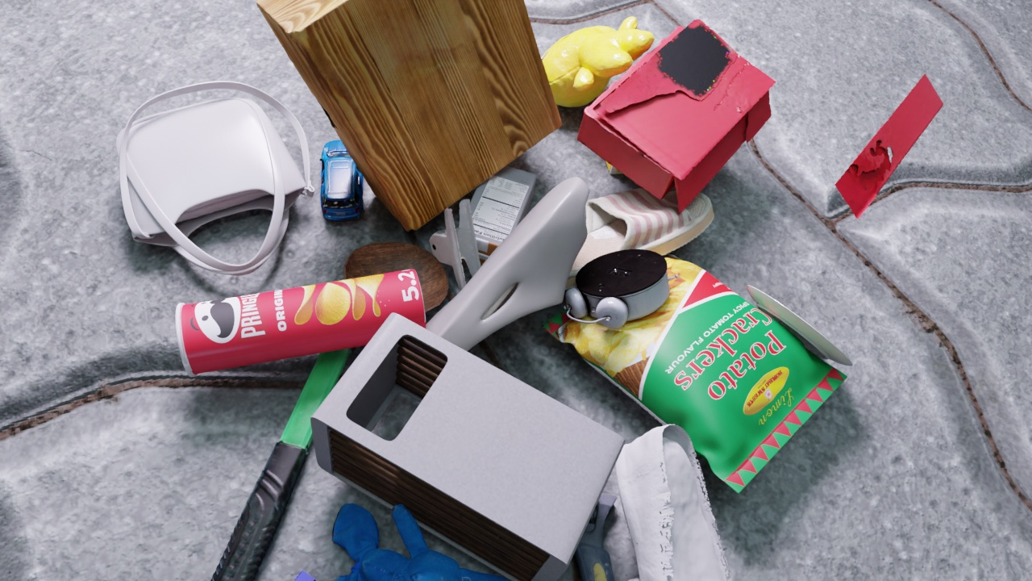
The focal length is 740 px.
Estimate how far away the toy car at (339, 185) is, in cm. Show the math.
Opposite edges: (339, 140), (338, 221)
Actual size ≈ 9.7 cm
Apparent size = √((339 − 338)² + (221 − 140)²) = 81 px
Depth = focal length × actual size / apparent size = 740 × 9.7 / 81 = 88.6 cm
